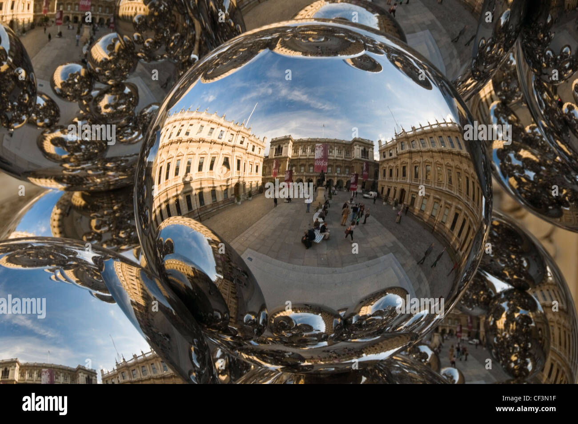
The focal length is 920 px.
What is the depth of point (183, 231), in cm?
263.1
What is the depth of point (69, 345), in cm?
277.7
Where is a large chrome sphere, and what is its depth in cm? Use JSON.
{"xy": [265, 238], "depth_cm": 251.4}
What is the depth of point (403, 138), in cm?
253.2
